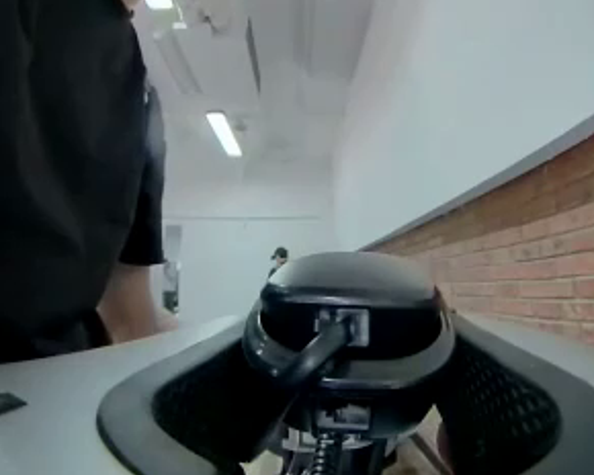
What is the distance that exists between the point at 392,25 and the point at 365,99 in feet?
2.793

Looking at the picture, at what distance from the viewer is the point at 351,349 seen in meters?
0.096

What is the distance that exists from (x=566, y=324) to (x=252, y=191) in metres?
4.809

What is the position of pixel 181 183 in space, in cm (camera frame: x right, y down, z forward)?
(-194.7, -84.5, 511.7)

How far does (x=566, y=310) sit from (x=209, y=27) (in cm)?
277.2

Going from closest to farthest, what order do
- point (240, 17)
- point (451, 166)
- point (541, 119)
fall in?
point (541, 119), point (451, 166), point (240, 17)

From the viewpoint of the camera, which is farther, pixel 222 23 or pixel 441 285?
pixel 222 23

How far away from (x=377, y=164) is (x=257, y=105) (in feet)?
6.329

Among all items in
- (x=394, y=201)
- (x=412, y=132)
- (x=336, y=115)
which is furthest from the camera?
(x=336, y=115)

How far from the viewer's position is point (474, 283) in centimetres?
113.9

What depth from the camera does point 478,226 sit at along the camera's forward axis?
3.482 ft

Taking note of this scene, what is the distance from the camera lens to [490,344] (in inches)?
3.17

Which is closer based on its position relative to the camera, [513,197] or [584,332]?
[584,332]

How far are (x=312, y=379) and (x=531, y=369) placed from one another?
0.060 m

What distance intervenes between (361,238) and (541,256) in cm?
199.5

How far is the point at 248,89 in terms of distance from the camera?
2980mm

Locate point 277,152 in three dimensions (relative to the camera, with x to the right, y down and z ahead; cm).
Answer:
(-31.4, -125.2, 454.5)

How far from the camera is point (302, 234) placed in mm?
4667

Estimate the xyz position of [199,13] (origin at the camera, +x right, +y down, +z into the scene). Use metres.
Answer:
(-0.818, -1.645, 1.962)

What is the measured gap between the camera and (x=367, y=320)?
0.093 m

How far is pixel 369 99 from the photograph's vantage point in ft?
7.049

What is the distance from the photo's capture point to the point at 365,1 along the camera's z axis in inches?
71.67

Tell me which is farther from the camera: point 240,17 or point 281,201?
point 281,201
